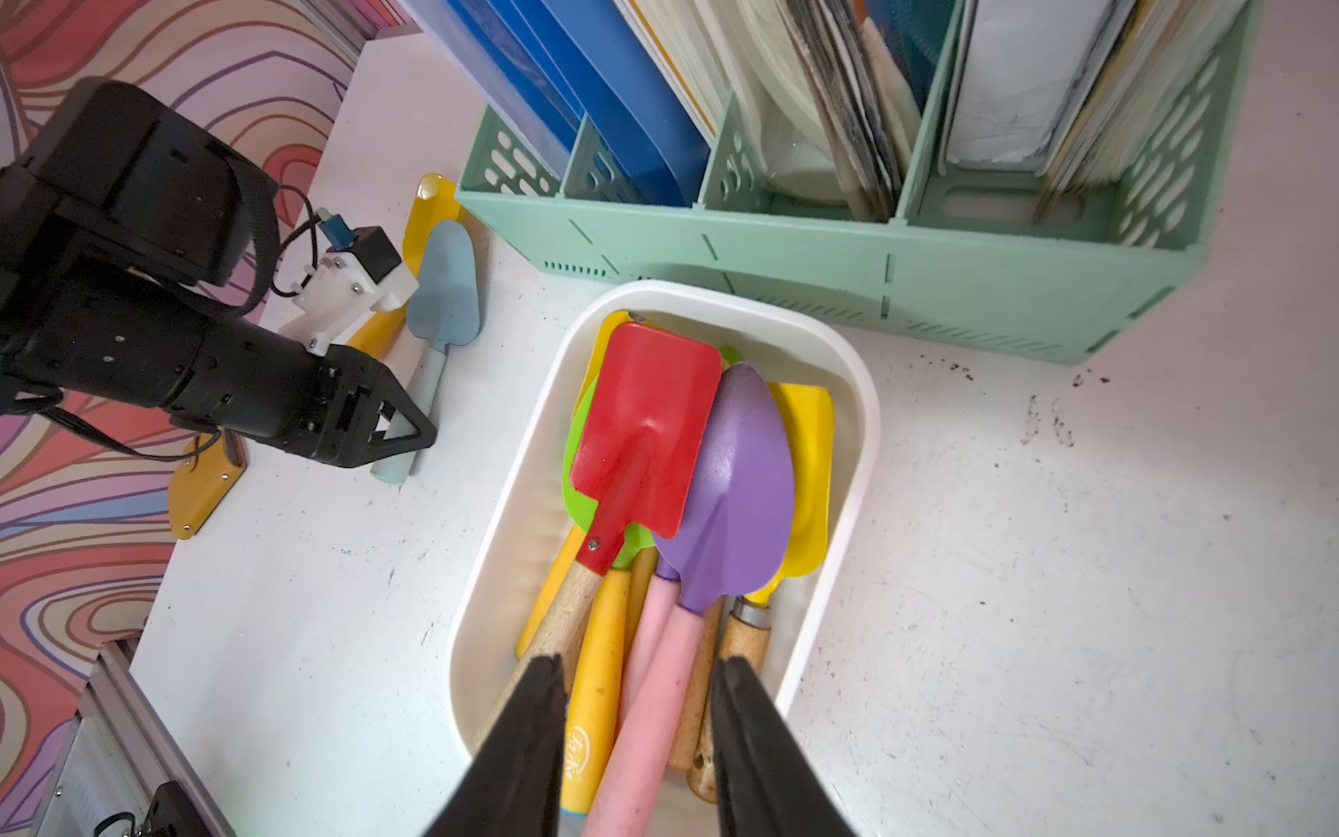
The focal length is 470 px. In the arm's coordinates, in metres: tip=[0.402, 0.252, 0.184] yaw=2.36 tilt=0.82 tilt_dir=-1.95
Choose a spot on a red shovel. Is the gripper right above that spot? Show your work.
Red shovel: pixel (657, 385)
Spot straight below the gripper: (770, 613)
Offset right in the picture: about -0.042 m
Offset up in the picture: about 0.102 m
Picture right, in the arm's axes = (cos(yaw), sin(yaw)) = (cos(2.36), sin(2.36)) = (-0.710, 0.704)
Picture up, in the arm's axes = (-sin(yaw), cos(yaw)) = (-0.704, -0.710)
Move = offset right * picture right + offset up * picture up = -0.042 * (-0.710, 0.704) + 0.102 * (-0.704, -0.710) = (-0.042, -0.102) m
New position = tip + move = (0.402, 0.252) + (-0.042, -0.102) = (0.360, 0.150) m
Length of the move = sqrt((-0.042)^2 + (-0.102)^2) = 0.110 m
Lined up (within 0.02 m)? 0.110 >= 0.02, so no
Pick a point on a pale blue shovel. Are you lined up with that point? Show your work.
Pale blue shovel: pixel (443, 303)
Spot straight below the gripper: (770, 613)
Offset right in the picture: about -0.248 m
Offset up in the picture: about 0.210 m
Picture right, in the arm's axes = (cos(yaw), sin(yaw)) = (cos(2.36), sin(2.36)) = (-0.710, 0.704)
Picture up, in the arm's axes = (-sin(yaw), cos(yaw)) = (-0.704, -0.710)
Move = offset right * picture right + offset up * picture up = -0.248 * (-0.710, 0.704) + 0.210 * (-0.704, -0.710) = (0.028, -0.324) m
New position = tip + move = (0.402, 0.252) + (0.028, -0.324) = (0.430, -0.072) m
Length of the move = sqrt(0.028^2 + (-0.324)^2) = 0.325 m
Lined up (within 0.02 m)? 0.325 >= 0.02, so no
